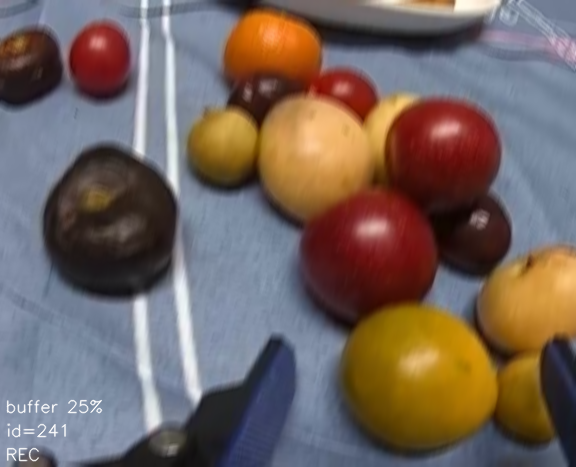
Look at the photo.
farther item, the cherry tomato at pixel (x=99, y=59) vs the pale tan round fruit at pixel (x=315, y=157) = The cherry tomato.
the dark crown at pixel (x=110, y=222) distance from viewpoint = 138 mm.
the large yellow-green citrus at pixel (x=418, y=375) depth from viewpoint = 107 mm.
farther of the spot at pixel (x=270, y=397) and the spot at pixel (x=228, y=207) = The spot at pixel (x=228, y=207).
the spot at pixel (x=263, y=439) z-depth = 99 mm.
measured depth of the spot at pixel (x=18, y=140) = 178 mm.
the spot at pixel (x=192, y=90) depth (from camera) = 217 mm.
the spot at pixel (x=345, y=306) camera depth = 137 mm.
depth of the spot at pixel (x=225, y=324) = 145 mm.
